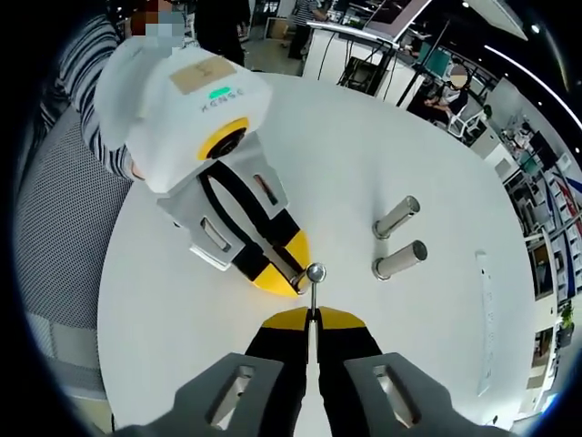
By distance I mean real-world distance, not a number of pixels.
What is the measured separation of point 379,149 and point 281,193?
0.240m

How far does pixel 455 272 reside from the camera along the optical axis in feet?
0.720

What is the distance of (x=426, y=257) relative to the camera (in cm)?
14.1

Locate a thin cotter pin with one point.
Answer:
(314, 295)

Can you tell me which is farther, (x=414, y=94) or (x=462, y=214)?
(x=414, y=94)

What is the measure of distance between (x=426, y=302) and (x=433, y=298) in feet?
0.047

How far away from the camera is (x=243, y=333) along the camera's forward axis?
0.143m

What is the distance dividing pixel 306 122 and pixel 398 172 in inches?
6.90

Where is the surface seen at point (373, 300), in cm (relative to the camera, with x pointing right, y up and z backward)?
(7.4, -8.1, -18.0)

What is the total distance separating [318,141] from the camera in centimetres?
27.2

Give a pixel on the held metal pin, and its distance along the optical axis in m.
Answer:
(316, 272), 0.120 m

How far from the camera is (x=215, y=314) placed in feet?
0.477

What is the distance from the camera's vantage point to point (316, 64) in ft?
4.669

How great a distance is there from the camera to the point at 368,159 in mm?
279

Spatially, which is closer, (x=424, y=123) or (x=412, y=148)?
(x=412, y=148)

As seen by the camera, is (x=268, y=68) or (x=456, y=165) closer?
(x=456, y=165)

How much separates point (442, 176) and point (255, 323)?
425 mm

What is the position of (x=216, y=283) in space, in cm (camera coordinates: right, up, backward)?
(-7.9, -5.6, -15.8)

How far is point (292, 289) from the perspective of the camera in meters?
0.150
